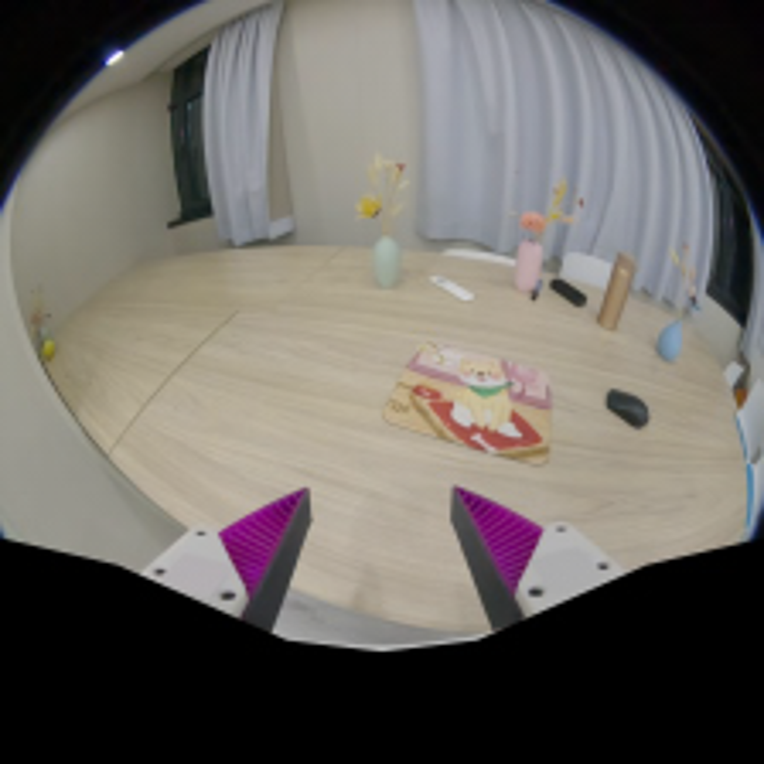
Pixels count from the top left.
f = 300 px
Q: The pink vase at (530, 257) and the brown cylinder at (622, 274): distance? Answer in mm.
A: Straight line: 259 millimetres.
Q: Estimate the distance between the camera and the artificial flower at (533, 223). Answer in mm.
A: About 572 millimetres.
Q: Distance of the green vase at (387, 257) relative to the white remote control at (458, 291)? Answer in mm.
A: 198 millimetres
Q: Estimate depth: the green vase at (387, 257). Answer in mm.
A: That's 667 millimetres.
